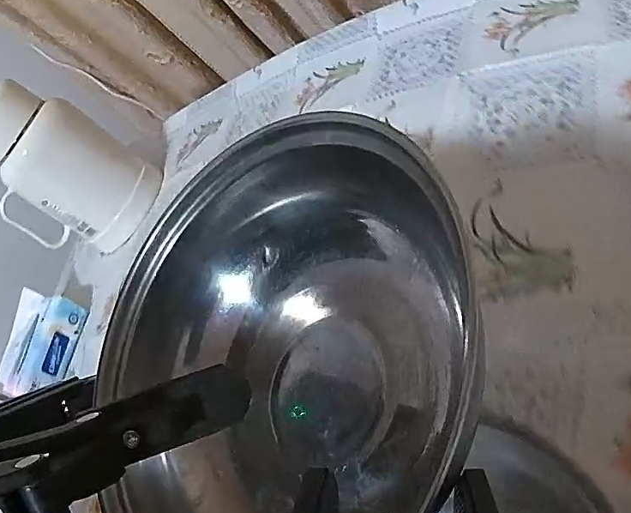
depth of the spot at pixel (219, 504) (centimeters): 15
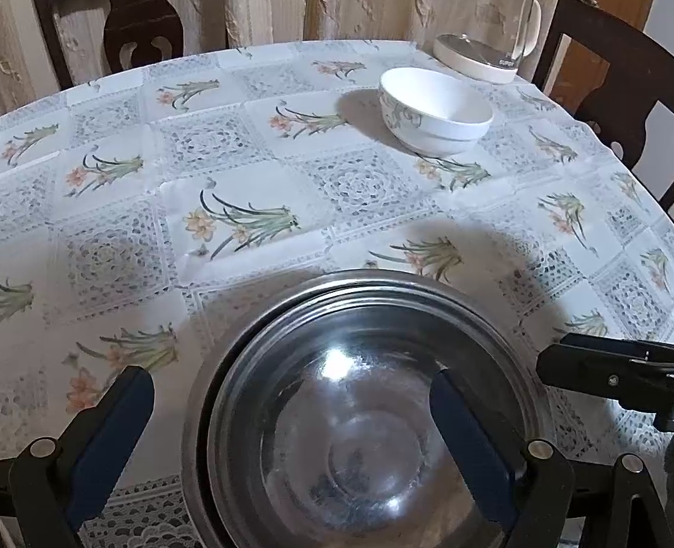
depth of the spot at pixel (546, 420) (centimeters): 15
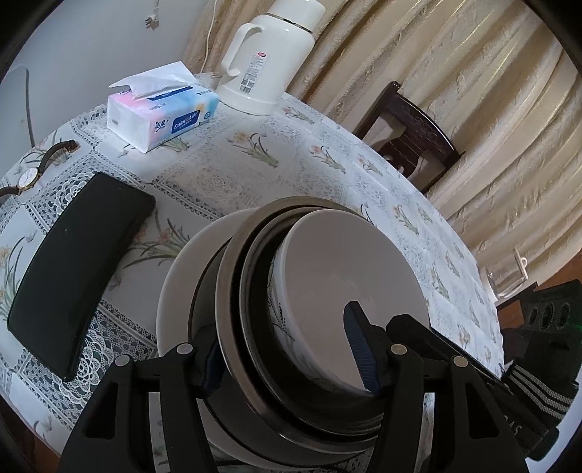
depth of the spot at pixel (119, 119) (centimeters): 16
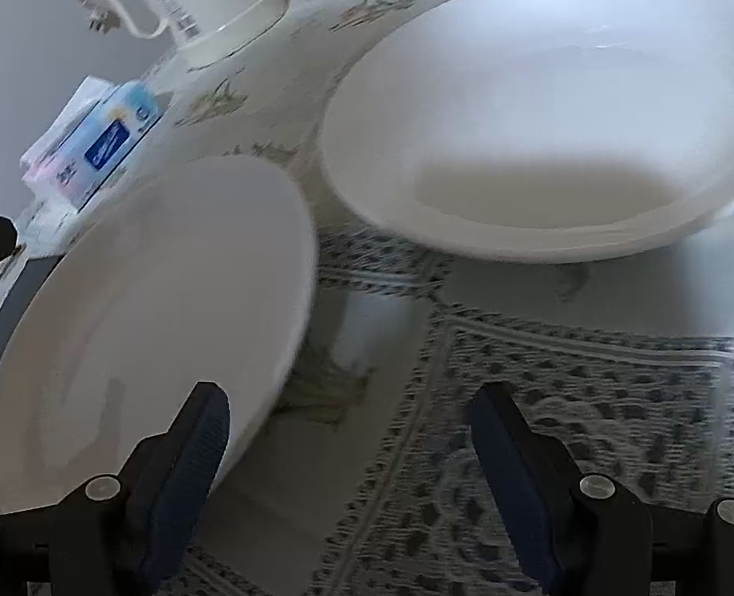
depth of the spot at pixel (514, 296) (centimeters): 15
